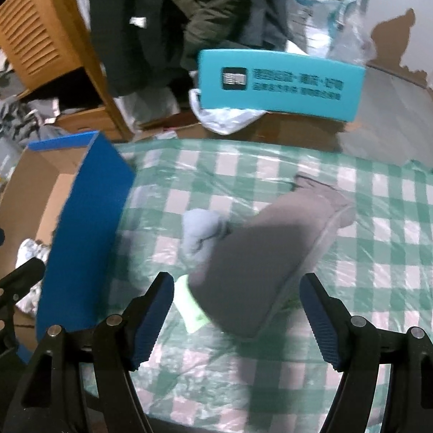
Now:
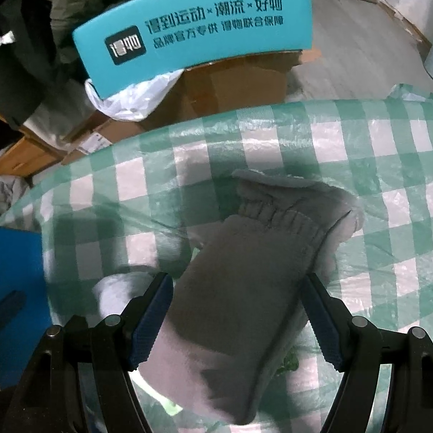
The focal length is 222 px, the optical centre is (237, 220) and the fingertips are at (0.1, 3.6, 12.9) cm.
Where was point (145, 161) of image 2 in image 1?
[240, 157]
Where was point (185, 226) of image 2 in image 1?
[253, 200]
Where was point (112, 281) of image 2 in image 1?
[201, 211]
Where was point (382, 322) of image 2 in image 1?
[361, 301]
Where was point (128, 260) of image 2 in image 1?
[209, 209]
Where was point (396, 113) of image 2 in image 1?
[393, 173]
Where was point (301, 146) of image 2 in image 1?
[330, 177]
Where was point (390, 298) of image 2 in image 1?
[369, 286]
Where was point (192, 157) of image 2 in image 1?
[269, 164]
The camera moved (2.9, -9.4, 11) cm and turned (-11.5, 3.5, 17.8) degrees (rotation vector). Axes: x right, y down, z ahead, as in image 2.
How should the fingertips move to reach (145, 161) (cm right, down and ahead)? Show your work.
Same point in image 1: (240, 157)
Lens distortion: too large to triangulate
Depth ≈ 18.3 cm
Right of the camera ≈ -8.2 cm
Down from the camera ≈ -5.4 cm
Offset = (right, down, depth) − fingertips = (-8.2, -5.4, 18.3) − (0.1, 3.6, 12.9) = (-8.3, -9.0, 5.4) cm
If I closed now, would that point be between the fingertips? no
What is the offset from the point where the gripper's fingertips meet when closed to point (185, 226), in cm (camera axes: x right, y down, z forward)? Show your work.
Same point in image 1: (253, 200)
Lens distortion: small
With the camera's turn undone = (253, 200) rotated by (11.5, -3.5, -17.8) degrees = (226, 152)
Shift in y = 152 − 226 = -74 px
Pixels from centre = 152 − 220 = -68 px
Depth = (focal length × move down − pixels from centre × move ahead) ÷ shift = (222 × (-9.4) − (-68) × 11) ÷ (-74) = (-2086.8 − (-748)) ÷ (-74) = -1338.8 ÷ (-74) = 18.1 cm
Right of the camera = (x − centre x) × depth ÷ focal length = (185 − 237) × 18.1 ÷ 222 = -4.2 cm
Down from the camera = (y − centre y) × depth ÷ focal length = (226 − 220) × 18.1 ÷ 222 = 0.5 cm
Offset = (right, down, depth) − fingertips = (-4.2, 0.5, 18.1) − (0.1, 3.6, 12.9) = (-4.3, -3.1, 5.2) cm
If I closed now, would that point be between the fingertips? no
